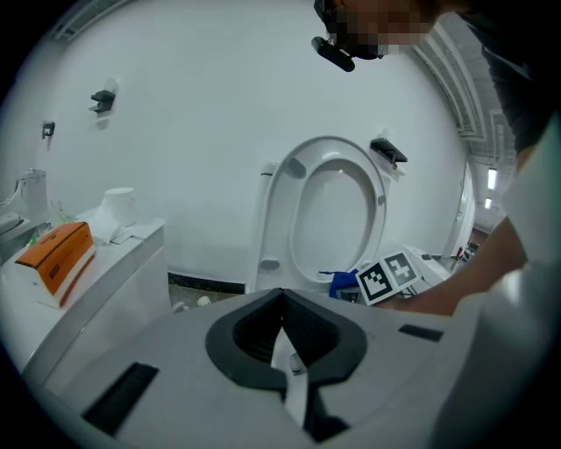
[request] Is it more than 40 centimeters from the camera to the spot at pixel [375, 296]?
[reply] Nope.
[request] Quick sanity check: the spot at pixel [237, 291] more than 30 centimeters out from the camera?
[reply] Yep.
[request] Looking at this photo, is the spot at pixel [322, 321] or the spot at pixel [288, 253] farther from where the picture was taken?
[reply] The spot at pixel [288, 253].
